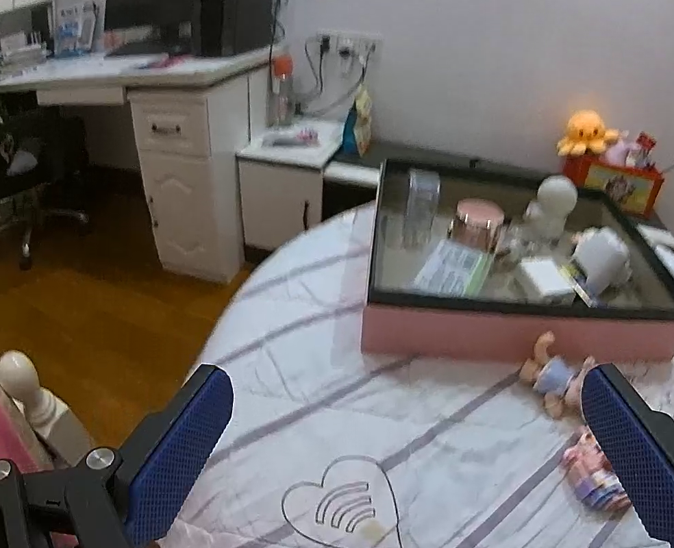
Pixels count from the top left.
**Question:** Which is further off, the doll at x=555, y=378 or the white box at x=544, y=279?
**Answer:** the white box

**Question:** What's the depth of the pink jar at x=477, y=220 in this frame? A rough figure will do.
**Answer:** 36 cm

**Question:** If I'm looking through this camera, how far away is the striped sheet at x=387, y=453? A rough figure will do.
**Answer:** 24 cm

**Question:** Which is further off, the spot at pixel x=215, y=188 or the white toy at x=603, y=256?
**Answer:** the spot at pixel x=215, y=188

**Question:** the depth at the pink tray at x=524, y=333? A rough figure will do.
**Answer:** 28 cm

